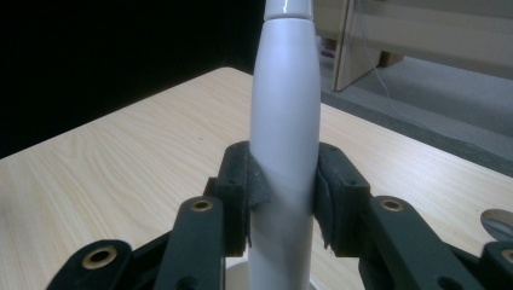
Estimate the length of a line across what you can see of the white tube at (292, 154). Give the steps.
Actual span ≈ 2.2 cm
Edges: (252, 153), (317, 155)
Span in pixels = √((317 - 252)² + (155 - 153)²) = 65 px
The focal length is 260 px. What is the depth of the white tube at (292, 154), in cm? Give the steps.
Depth = focal length × actual span / span in pixels = 260 × 2.2 / 65 = 8.8 cm
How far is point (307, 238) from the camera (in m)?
0.096
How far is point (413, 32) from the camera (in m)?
1.367
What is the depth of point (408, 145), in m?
0.368
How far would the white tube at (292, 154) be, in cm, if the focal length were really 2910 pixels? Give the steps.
Depth = focal length × actual span / span in pixels = 2910 × 2.2 / 65 = 98.5 cm
